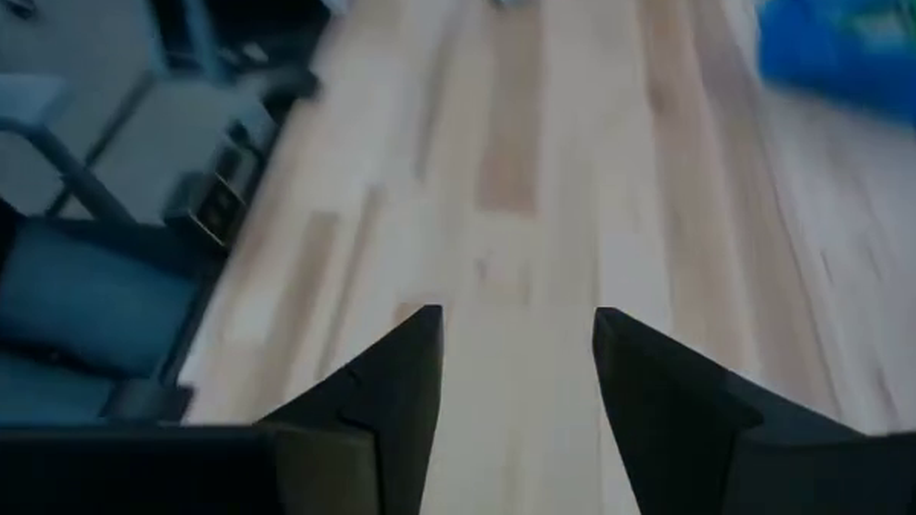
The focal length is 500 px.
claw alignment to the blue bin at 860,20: Right by 28.9 cm, up by 8.4 cm
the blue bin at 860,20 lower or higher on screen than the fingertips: Higher
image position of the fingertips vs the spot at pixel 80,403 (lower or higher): Higher
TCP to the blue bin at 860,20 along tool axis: 32.2 cm
